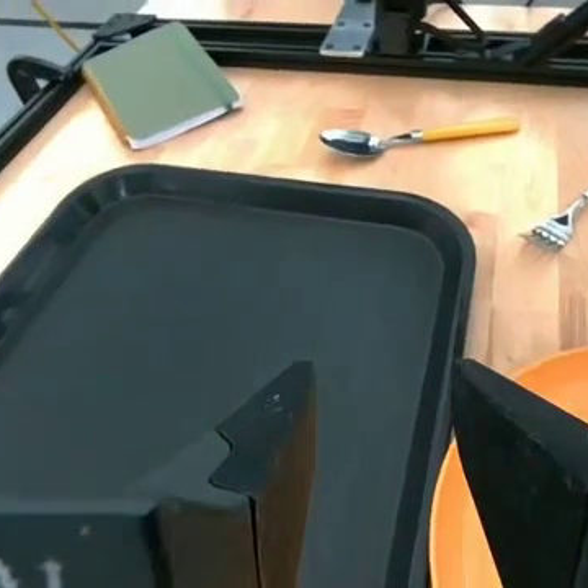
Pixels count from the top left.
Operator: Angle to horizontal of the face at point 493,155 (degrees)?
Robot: 0
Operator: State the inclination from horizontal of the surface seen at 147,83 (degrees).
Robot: 7
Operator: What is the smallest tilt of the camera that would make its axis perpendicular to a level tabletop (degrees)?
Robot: 39
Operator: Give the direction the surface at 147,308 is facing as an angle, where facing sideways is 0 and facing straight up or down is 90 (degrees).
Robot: 89
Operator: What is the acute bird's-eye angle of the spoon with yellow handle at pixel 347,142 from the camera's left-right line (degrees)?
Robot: 3
